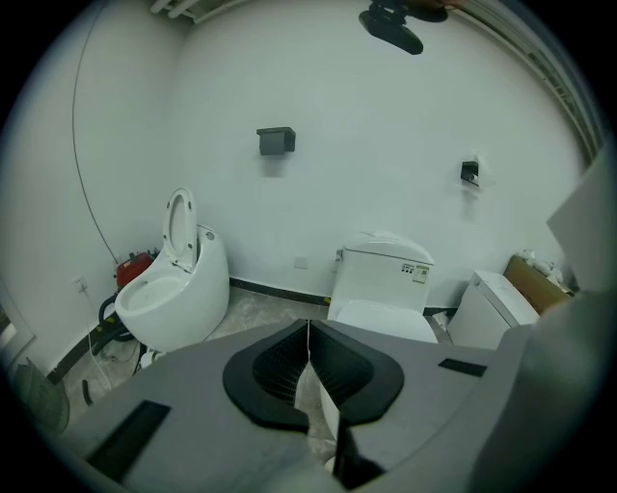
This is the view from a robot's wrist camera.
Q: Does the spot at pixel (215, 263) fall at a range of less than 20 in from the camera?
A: No.
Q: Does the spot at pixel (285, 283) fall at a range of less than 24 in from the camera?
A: No.
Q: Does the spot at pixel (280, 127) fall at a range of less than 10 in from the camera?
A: No.
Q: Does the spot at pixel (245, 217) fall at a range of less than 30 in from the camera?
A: No.
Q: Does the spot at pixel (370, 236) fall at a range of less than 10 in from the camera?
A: No.
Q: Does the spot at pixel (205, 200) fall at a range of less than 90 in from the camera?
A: Yes.
